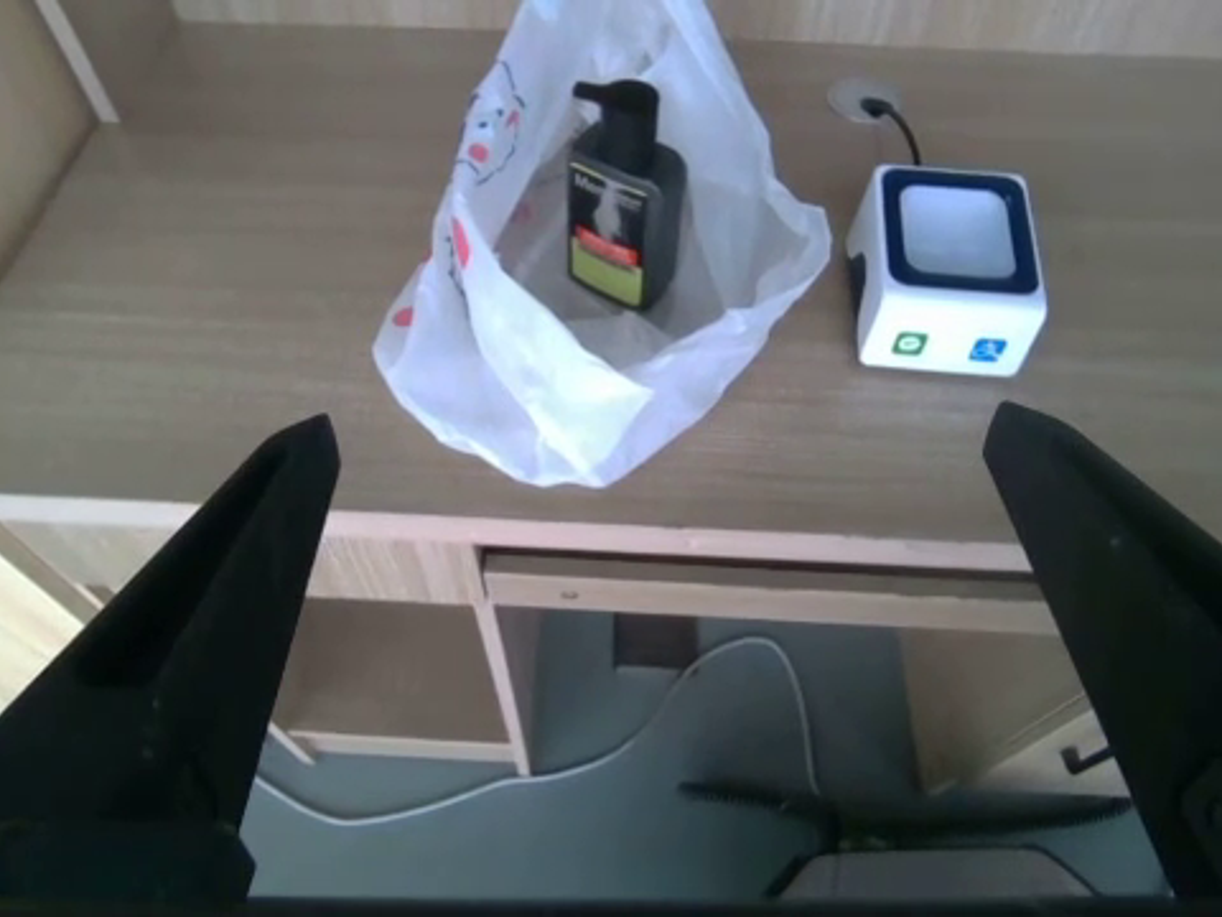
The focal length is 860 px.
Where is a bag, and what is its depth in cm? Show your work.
Location: (556, 383)
Opposite edges: (456, 166), (774, 320)
Apparent size = sqrt((774 - 456)^2 + (320 - 166)^2) = 353 px
True size ≈ 17.2 cm
Distance from the camera = focal length * true size / apparent size = 860 * 17.2 / 353 = 41.9 cm
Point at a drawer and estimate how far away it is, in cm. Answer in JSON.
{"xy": [385, 571], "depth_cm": 53.1}
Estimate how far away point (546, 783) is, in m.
1.032
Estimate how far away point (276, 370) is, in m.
0.492
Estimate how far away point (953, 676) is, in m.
0.956
